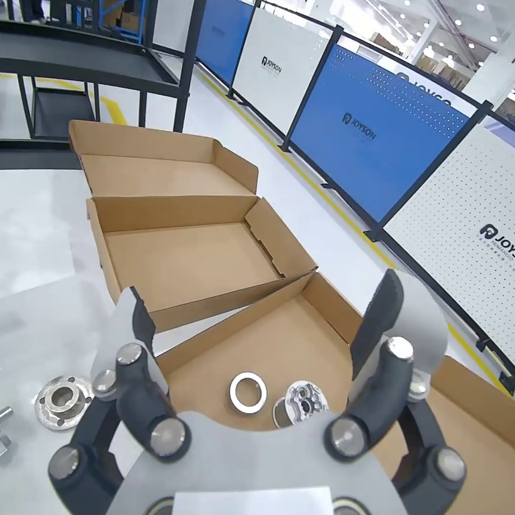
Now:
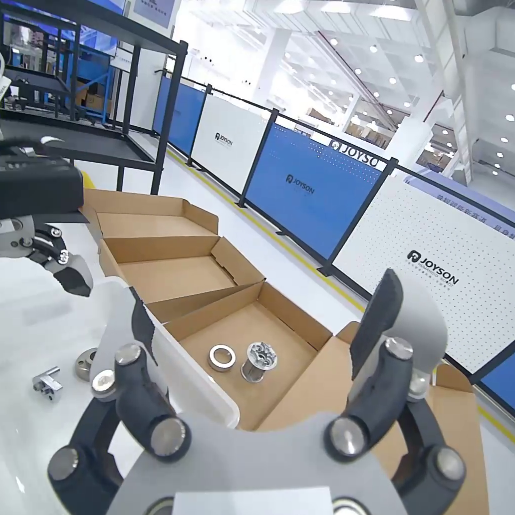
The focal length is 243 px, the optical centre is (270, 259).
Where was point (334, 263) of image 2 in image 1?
[386, 227]
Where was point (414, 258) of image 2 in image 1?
[488, 234]
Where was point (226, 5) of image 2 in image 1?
out of view
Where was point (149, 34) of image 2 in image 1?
out of view
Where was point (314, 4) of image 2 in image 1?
out of view
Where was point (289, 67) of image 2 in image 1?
out of view
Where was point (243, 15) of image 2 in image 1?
out of view
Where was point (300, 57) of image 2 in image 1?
out of view
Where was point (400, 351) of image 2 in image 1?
on the gripper
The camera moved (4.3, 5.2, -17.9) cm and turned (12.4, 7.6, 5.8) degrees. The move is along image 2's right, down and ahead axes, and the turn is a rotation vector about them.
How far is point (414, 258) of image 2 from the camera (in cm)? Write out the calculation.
Match in image 1: (488, 234)
Lens distortion: too large to triangulate
Depth by eye ≈ 163.5 cm
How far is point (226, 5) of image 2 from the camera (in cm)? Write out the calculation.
Match in image 1: out of view, so can't triangulate
Depth by eye ≈ 443.0 cm
